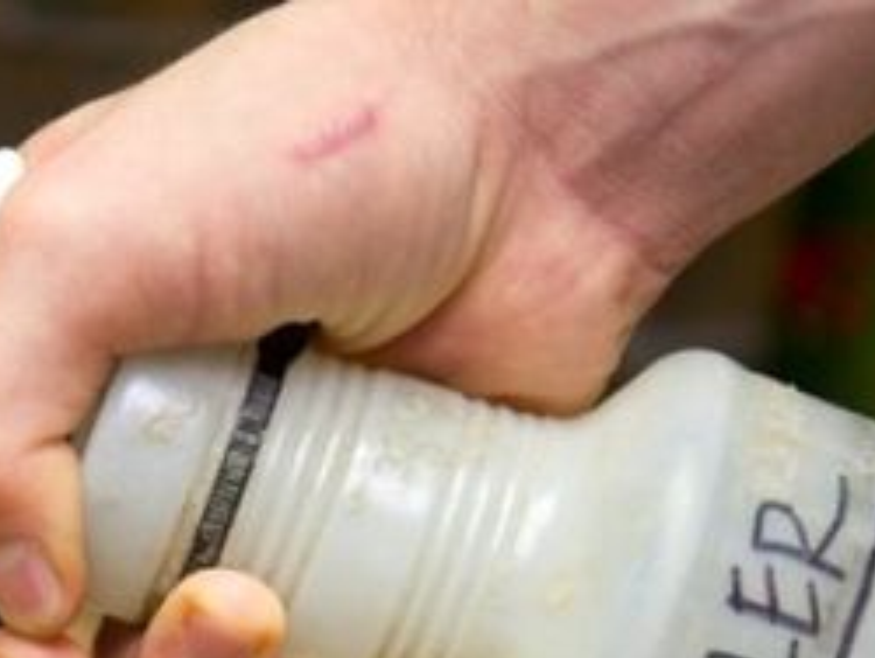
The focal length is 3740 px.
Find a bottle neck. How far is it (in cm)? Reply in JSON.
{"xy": [327, 523], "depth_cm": 58.0}
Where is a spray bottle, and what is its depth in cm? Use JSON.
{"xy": [544, 628], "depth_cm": 56.8}
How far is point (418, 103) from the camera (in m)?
0.59
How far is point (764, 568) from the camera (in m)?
0.56
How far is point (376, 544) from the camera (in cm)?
57.9
